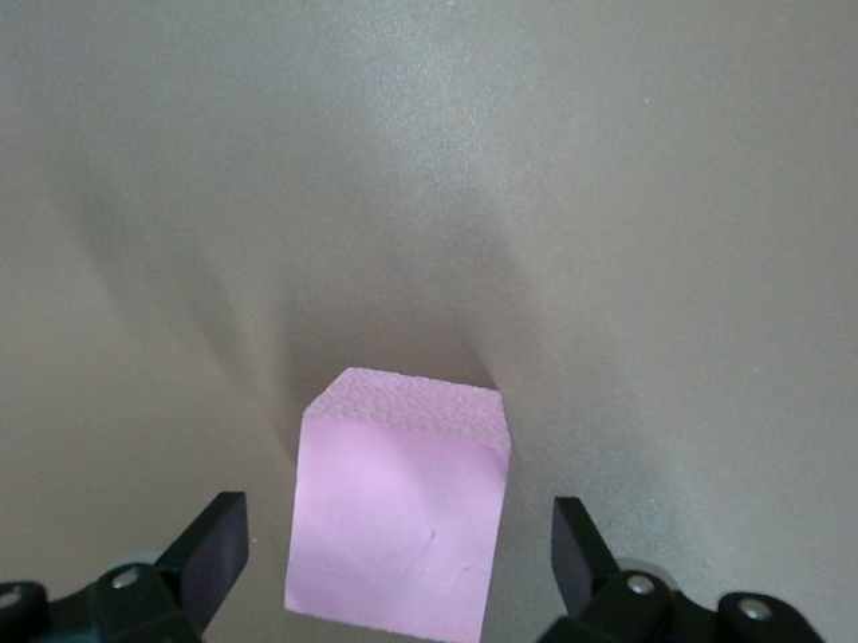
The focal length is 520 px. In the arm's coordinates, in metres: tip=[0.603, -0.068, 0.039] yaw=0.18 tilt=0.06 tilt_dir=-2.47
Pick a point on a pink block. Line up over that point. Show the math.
Pink block: at (404, 456)
Where the gripper would land: (400, 523)
Gap right in the image ~ 0.003 m
Gap up in the image ~ 0.028 m
Image right, in the arm's axes = (cos(yaw), sin(yaw)) = (cos(0.18), sin(0.18)) = (0.984, 0.179)
Image up, in the arm's axes = (-sin(yaw), cos(yaw)) = (-0.179, 0.984)
Move = gap right * image right + gap up * image up = 0.003 * (0.984, 0.179) + 0.028 * (-0.179, 0.984) = (-0.002, 0.028) m
Goal = tip + move = (0.603, -0.068) + (-0.002, 0.028) = (0.601, -0.040) m
Length of the move = sqrt((-0.002)**2 + 0.028**2) = 0.028 m
Lined up already (within 0.02 m)? 0.028 >= 0.02, so no
